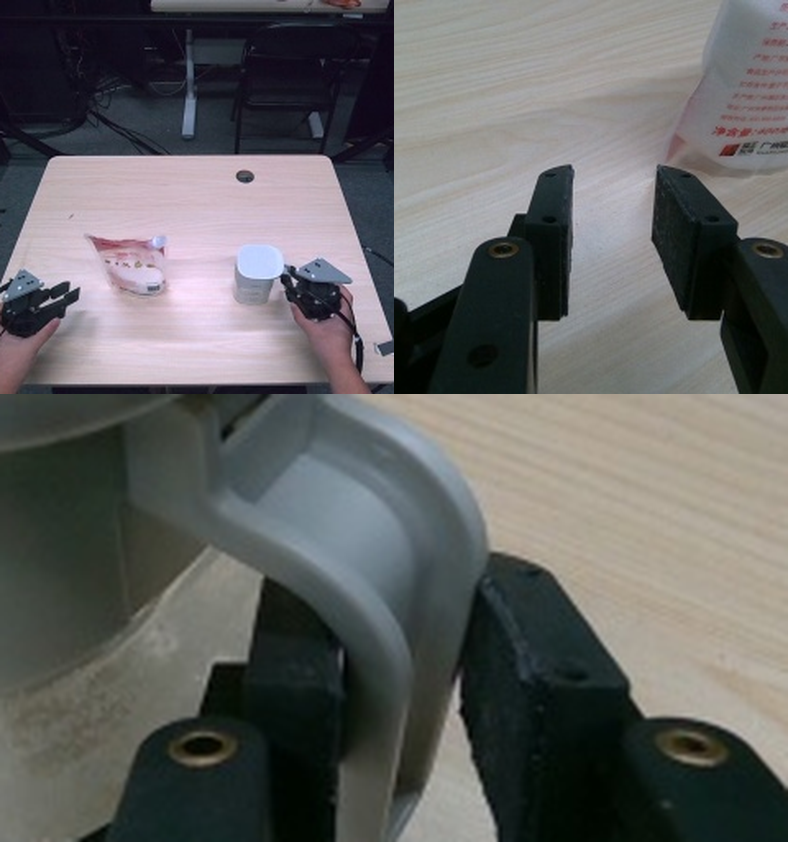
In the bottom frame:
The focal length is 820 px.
Where along the depth axis is the handle located at (375, 569), counting from the camera? Use inches. Answer: Approx. 3.5 inches.
quick q: the point at (639, 520) farther from cam than the point at (311, 587)? (yes/no) Answer: Yes.
Which object lies further away from the lens, the point at (224, 478) or the point at (476, 403)? Answer: The point at (476, 403).
